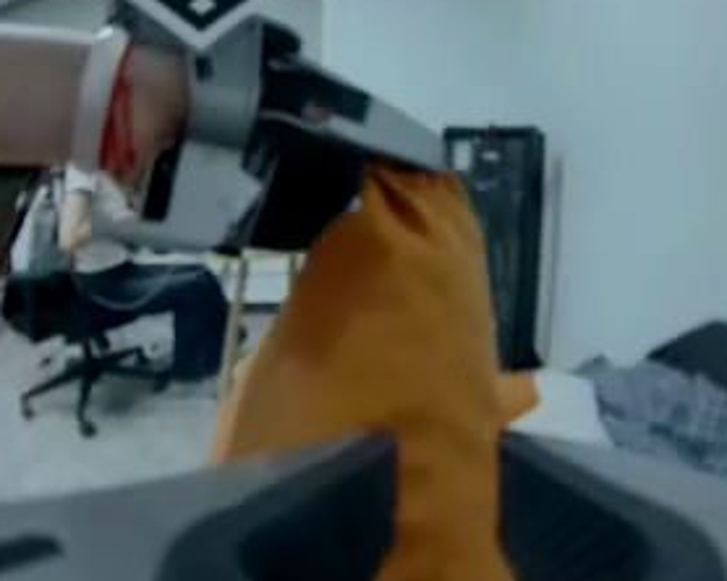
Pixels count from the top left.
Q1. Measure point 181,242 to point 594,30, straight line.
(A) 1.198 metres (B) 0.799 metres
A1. A

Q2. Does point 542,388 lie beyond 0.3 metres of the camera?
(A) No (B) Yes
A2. B

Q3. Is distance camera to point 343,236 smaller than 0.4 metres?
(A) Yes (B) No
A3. A

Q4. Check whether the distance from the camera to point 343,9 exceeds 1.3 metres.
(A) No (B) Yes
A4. B

